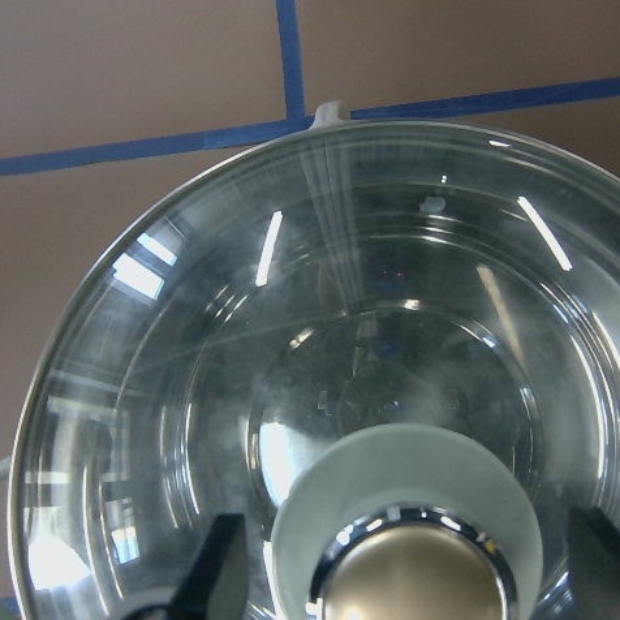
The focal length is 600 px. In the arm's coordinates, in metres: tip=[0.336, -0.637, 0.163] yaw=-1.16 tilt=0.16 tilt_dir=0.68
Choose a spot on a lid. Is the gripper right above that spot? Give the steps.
Lid: at (360, 275)
Going straight down, the gripper lands at: (404, 529)
Error right in the picture: about -0.015 m
Error up in the picture: about 0.078 m
Picture right, in the arm's axes = (cos(yaw), sin(yaw)) = (cos(-1.16), sin(-1.16)) = (0.399, -0.917)
Picture up, in the arm's axes = (-sin(yaw), cos(yaw)) = (0.917, 0.399)
Move = error right * picture right + error up * picture up = -0.015 * (0.399, -0.917) + 0.078 * (0.917, 0.399) = (0.066, 0.045) m
Goal = tip + move = (0.336, -0.637) + (0.066, 0.045) = (0.402, -0.592) m
Length of the move = sqrt(0.066^2 + 0.045^2) = 0.080 m
Lined up (within 0.02 m)? 0.080 >= 0.02, so no
